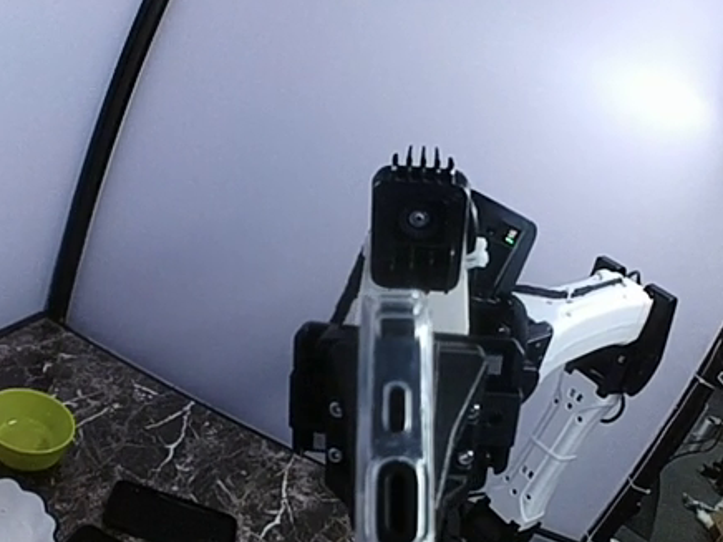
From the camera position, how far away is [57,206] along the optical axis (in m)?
0.82

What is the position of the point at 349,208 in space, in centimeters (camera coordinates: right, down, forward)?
(-1.8, -9.0, 81.2)

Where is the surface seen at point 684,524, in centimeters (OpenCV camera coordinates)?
(195.6, 152.3, 282.5)

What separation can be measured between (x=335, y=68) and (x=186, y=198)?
302 millimetres

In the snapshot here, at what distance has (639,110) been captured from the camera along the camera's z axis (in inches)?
27.92

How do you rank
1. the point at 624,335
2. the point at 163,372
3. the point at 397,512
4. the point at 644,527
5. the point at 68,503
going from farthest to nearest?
the point at 644,527 > the point at 163,372 > the point at 68,503 > the point at 624,335 > the point at 397,512

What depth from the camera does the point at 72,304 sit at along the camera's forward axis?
36.81 inches

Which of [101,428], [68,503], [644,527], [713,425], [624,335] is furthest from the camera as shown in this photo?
[644,527]

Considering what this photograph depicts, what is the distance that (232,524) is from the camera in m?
0.61

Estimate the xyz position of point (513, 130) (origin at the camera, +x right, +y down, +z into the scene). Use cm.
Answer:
(20.7, -19.5, 74.9)

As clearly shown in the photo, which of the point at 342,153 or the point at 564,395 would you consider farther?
the point at 342,153

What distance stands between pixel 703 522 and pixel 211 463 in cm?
350.1

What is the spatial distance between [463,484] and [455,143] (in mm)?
604

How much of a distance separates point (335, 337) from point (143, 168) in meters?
0.73

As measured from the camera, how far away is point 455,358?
22.1 cm

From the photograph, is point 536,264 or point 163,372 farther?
point 163,372

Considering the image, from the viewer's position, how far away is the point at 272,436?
0.91 meters

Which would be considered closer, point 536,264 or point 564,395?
point 564,395

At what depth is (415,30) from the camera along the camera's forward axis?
744mm

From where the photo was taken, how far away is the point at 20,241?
0.76 m

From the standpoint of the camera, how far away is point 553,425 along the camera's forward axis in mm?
589

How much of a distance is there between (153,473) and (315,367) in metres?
0.51

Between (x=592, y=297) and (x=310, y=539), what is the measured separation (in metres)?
0.45
